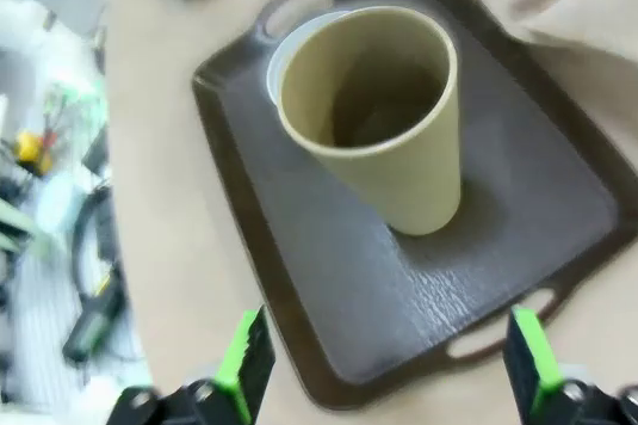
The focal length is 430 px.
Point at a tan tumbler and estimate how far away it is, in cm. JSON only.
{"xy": [370, 92], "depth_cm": 27.8}
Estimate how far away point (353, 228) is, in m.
0.344
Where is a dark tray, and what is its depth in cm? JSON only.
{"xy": [370, 303], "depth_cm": 31.8}
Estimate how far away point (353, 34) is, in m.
0.225
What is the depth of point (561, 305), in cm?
26.2
